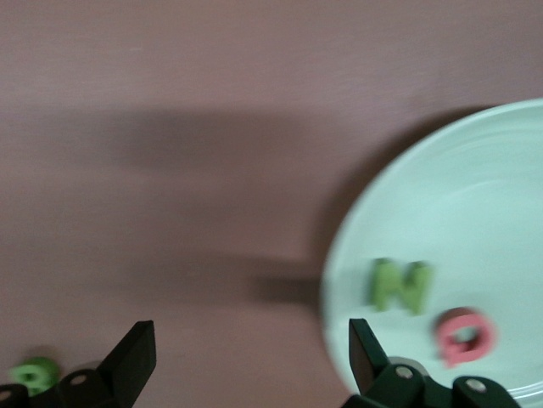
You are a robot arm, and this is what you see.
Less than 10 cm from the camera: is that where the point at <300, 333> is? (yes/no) no
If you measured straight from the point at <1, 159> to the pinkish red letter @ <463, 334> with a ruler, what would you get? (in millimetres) 298
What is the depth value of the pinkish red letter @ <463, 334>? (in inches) 7.7
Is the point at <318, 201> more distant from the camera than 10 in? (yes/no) no
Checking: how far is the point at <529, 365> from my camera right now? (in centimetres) 19.8
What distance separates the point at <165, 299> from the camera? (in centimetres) 21.1
